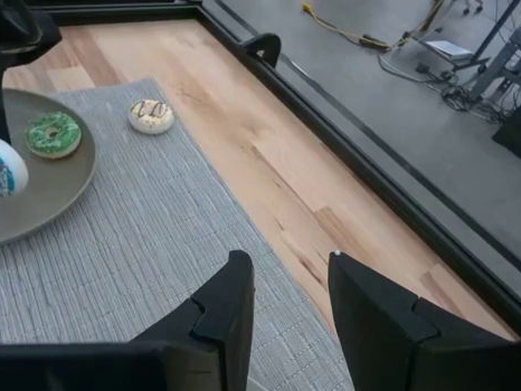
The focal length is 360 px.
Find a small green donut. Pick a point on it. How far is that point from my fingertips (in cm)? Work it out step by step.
Where the fingertips would meet: at (292, 264), depth ≈ 10.9 cm
Small green donut: at (53, 134), depth ≈ 34.6 cm
Ahead = object depth - fingertip depth = 34.6 - 10.9 = 23.7 cm
Right of the fingertips ≈ -20.6 cm
Down from the fingertips ≈ -8.4 cm
Total distance = √(ahead² + right² + down²) = √(23.7² + (-20.6)² + (-8.4)²) = 32.5 cm
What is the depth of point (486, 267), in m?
0.38
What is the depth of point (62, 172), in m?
0.34
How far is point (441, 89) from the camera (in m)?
2.85
